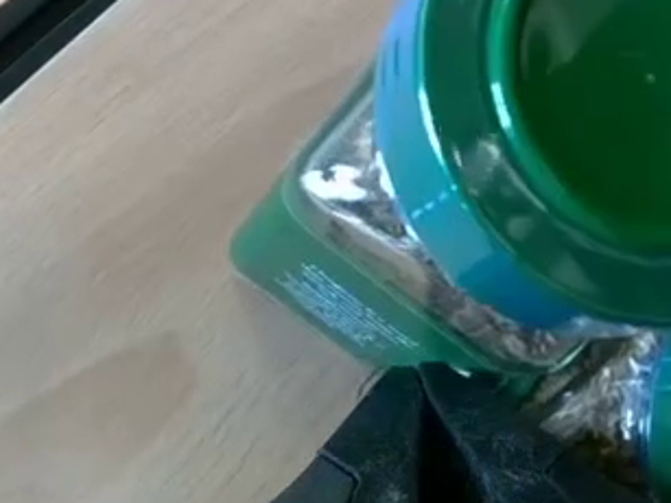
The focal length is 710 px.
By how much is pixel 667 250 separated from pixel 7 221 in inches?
5.03

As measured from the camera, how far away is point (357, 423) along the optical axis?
81mm

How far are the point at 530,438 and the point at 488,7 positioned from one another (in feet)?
0.14

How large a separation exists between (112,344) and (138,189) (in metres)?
0.03

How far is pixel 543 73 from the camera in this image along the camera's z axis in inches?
2.58

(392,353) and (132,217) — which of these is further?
(132,217)

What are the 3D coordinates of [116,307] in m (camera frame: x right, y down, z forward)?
(-0.046, 0.012, 0.149)

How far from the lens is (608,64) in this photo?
2.63 inches

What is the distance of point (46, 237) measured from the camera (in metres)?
0.15

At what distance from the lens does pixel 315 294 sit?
0.427ft

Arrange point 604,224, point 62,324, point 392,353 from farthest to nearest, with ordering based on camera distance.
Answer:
point 62,324, point 392,353, point 604,224

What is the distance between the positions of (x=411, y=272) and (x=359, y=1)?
9.5cm

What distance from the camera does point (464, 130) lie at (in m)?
0.06

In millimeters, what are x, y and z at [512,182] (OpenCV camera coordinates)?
(16, -6, 63)

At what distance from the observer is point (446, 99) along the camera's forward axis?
0.06 metres

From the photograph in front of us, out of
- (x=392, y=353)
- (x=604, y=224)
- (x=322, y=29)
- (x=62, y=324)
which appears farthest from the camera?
(x=322, y=29)

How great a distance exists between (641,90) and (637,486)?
0.143 ft

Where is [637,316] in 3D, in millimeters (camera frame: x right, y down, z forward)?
(27, 6, 64)

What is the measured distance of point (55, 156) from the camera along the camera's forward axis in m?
0.15

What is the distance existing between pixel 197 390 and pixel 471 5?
4.31 inches

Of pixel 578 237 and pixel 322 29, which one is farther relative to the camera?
pixel 322 29

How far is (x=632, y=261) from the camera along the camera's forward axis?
0.210 feet

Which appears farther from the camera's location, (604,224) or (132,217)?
(132,217)
